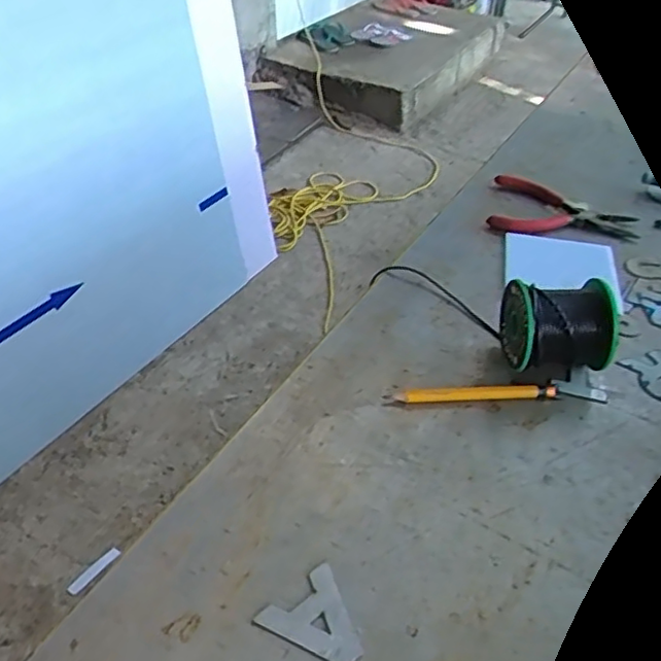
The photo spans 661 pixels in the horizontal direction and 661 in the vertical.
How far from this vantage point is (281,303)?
1.82 meters

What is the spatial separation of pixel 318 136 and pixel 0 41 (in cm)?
146.5

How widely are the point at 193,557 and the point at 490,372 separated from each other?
0.26 meters

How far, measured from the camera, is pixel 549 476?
45.7 centimetres

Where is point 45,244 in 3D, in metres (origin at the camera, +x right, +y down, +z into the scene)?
(-0.553, -0.167, 1.299)

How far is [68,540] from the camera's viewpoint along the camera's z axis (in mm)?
1238

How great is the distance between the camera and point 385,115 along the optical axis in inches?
110.85

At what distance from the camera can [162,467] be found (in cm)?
135.5

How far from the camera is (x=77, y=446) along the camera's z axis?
140.0 centimetres

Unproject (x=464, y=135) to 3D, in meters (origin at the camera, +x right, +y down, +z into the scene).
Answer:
(0.564, -0.819, 2.807)

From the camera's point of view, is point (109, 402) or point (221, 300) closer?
point (109, 402)

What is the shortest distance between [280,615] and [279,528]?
55mm

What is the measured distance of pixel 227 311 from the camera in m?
1.80

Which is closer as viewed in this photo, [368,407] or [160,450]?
[368,407]

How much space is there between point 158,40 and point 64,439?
32.03 inches

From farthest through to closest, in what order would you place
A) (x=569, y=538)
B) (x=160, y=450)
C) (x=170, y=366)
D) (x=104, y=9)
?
(x=170, y=366) → (x=160, y=450) → (x=104, y=9) → (x=569, y=538)

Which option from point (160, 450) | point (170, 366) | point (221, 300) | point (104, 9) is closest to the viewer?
point (104, 9)

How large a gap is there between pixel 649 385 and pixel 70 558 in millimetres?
1058

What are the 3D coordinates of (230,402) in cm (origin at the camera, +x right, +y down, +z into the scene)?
(-22.6, 16.1, 150.7)

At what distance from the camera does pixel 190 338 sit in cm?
165.6

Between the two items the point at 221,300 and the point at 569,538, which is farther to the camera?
the point at 221,300

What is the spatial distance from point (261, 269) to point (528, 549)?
5.005ft

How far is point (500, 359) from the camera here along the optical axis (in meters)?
0.53
